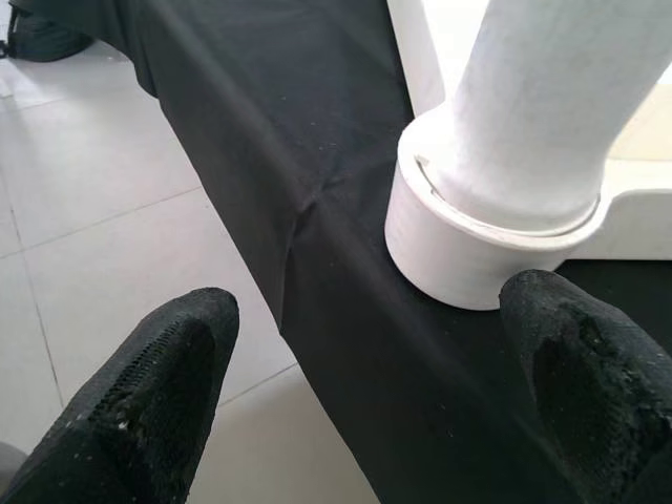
[request] Depth order question: does point (33, 350) come after point (125, 360) going away from the camera?
[reply] Yes
[request] Find the depth of point (528, 39). Use inches.
[reply] 2.9 inches
[request] Is point (487, 248) nearer to the camera than point (389, 35), or the other way round?
[reply] Point (487, 248)
[request] Give me the range from the camera to point (400, 180). Use inches.
[reply] 4.5 inches
[request] Camera distance of point (405, 248), in inches?
[reply] 5.3 inches
